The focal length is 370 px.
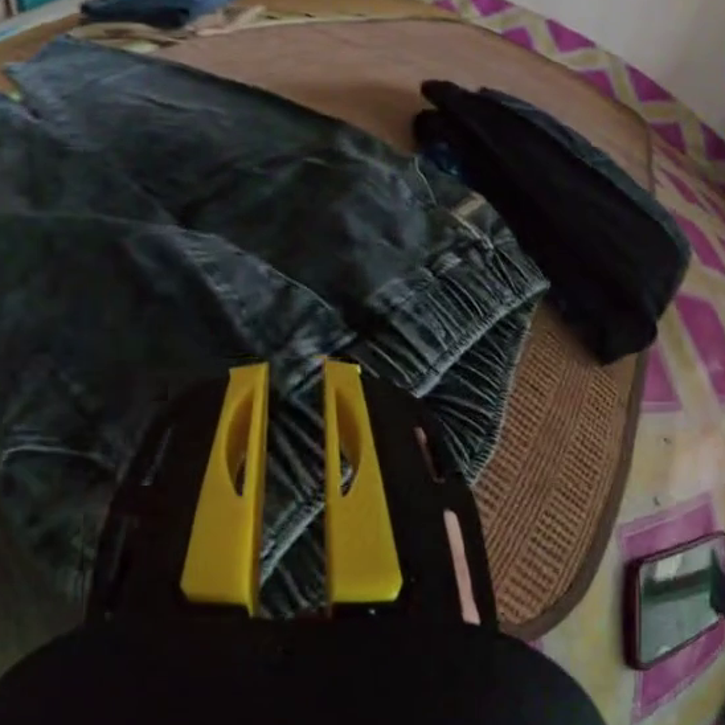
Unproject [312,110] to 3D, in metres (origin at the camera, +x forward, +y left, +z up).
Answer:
(0.491, 0.062, 0.378)

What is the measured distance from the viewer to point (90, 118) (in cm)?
40.5

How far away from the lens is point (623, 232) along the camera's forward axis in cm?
37.0

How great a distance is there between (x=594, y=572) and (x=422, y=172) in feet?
1.481

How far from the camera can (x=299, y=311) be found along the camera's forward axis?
0.270 metres

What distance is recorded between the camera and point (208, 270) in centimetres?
25.9

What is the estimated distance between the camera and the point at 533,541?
264mm

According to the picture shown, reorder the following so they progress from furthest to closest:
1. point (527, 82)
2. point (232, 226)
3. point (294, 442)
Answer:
point (527, 82), point (232, 226), point (294, 442)

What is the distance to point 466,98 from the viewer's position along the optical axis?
455mm

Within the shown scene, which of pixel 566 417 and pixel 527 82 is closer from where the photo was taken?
pixel 566 417

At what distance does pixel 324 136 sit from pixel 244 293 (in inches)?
12.14

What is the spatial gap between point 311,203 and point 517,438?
0.284 m

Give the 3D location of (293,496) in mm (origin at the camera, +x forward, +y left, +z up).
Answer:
(209, 39, -78)

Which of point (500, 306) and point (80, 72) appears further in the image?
point (80, 72)

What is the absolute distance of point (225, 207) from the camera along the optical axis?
34.0 cm

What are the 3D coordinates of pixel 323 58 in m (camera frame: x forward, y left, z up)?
(0.668, 0.058, 0.663)

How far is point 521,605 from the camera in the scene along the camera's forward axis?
23.6 centimetres

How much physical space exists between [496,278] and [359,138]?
0.267m

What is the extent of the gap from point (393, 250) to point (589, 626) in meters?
0.369

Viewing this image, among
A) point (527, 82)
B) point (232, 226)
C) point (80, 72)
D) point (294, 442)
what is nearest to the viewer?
point (294, 442)

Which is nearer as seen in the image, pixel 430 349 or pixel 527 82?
pixel 430 349

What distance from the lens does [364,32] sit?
34.46 inches

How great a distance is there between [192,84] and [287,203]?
417mm
